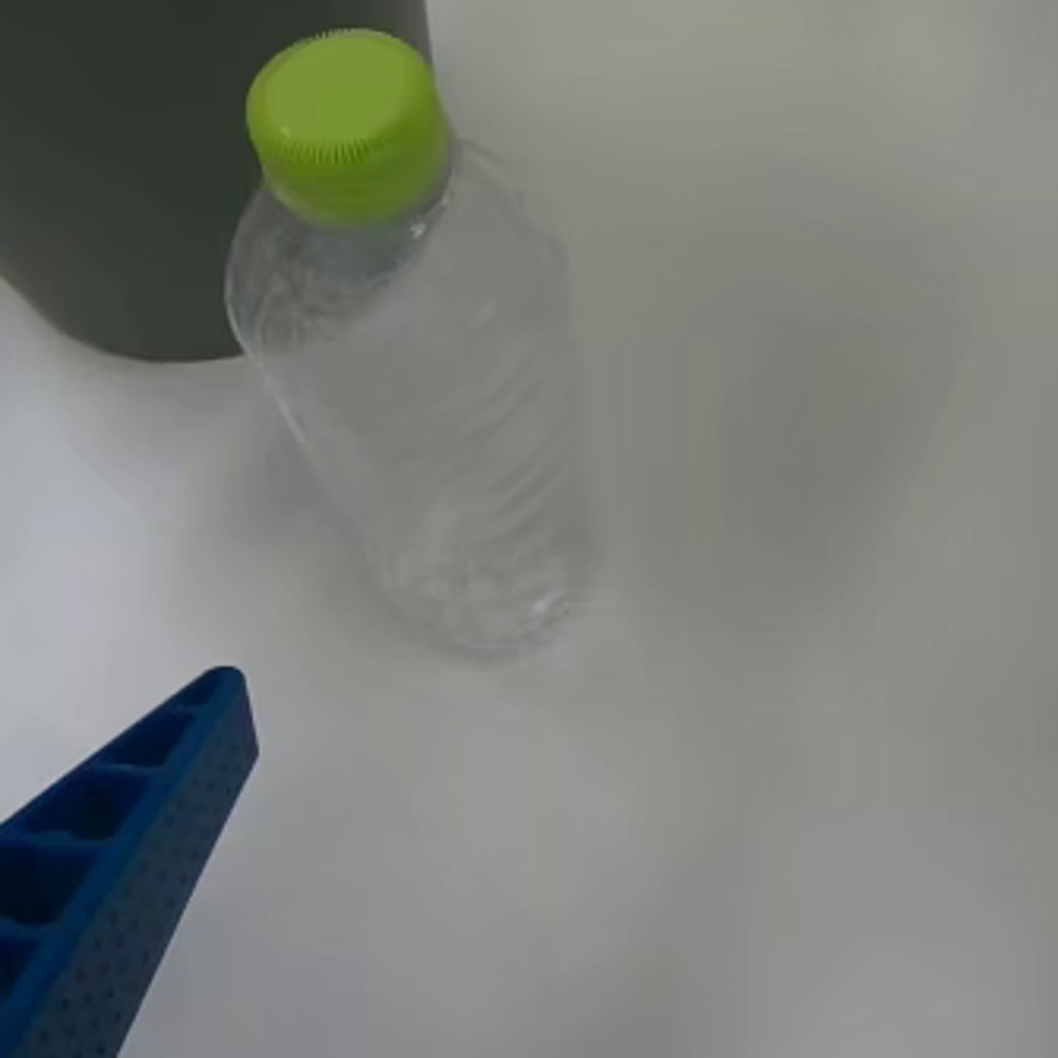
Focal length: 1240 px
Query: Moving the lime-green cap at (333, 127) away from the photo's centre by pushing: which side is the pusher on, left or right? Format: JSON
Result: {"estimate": "right"}
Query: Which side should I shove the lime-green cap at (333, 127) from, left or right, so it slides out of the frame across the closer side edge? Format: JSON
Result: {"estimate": "right"}
